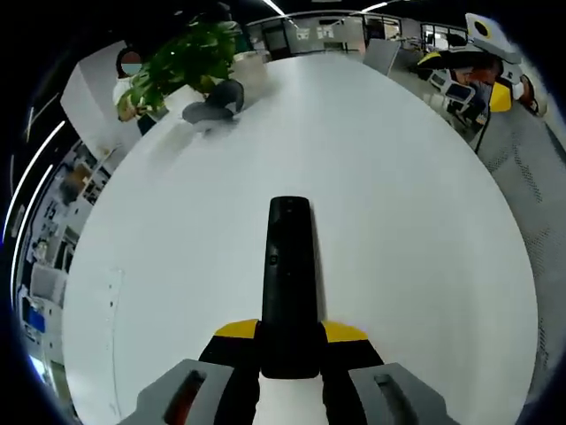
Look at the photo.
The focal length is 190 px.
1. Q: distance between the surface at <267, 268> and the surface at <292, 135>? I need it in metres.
0.224 m
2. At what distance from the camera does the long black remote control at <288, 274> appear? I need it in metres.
0.125 m
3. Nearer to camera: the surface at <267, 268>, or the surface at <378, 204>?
the surface at <267, 268>
